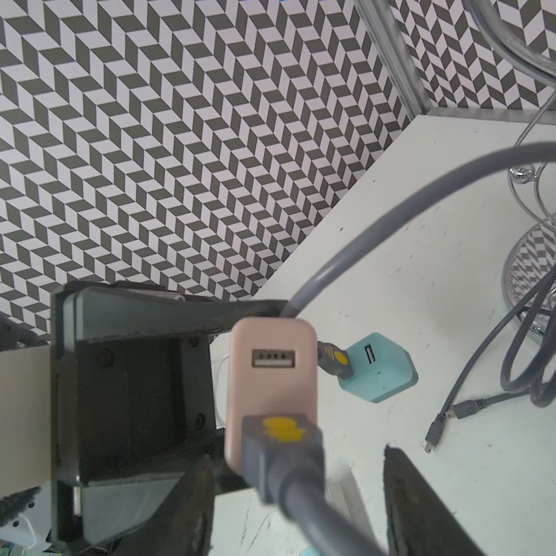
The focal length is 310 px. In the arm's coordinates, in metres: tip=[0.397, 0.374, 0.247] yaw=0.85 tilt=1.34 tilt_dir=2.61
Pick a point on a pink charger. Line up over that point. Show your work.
Pink charger: at (269, 371)
Spot straight below the gripper: (273, 464)
Gap right in the image ≈ 0.012 m
Gap up in the image ≈ 0.016 m
Image right, in the arm's axes = (cos(yaw), sin(yaw)) = (cos(0.85), sin(0.85)) = (0.660, 0.751)
Image up, in the arm's axes = (-sin(yaw), cos(yaw)) = (-0.751, 0.660)
Move = gap right · image right + gap up · image up = 0.012 · (0.660, 0.751) + 0.016 · (-0.751, 0.660) = (-0.004, 0.020) m
New position = tip + move = (0.397, 0.374) + (-0.004, 0.020) = (0.393, 0.394) m
Distance to move = √((-0.004)² + 0.020²) = 0.02040 m
Lined up before the move (within 0.02 m)? 0.02040 ≥ 0.02, so no
